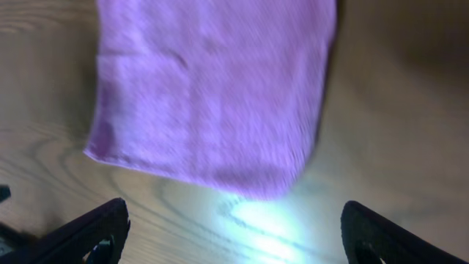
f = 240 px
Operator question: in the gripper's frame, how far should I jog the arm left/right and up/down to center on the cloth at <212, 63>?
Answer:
2.2 centimetres left, 3.2 centimetres up
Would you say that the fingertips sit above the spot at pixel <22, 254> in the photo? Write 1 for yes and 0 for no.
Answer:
1
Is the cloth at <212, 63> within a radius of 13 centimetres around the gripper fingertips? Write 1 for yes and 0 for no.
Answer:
0
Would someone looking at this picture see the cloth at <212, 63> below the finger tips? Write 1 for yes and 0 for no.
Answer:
0
